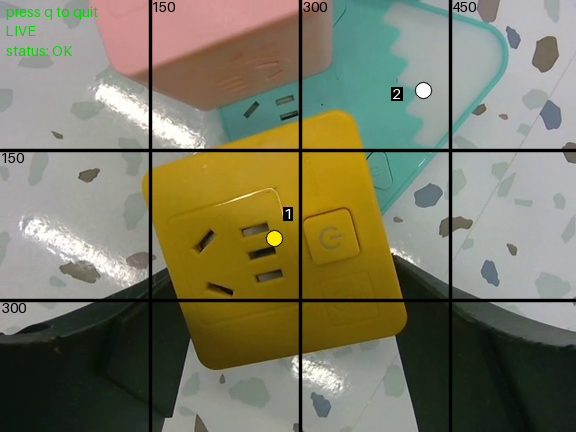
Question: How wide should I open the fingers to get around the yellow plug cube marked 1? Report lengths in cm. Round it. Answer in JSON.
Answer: {"result_cm": 6}

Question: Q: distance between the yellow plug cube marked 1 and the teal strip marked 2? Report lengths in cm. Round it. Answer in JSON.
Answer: {"result_cm": 9}

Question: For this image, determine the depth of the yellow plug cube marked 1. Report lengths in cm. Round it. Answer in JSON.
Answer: {"result_cm": 9}

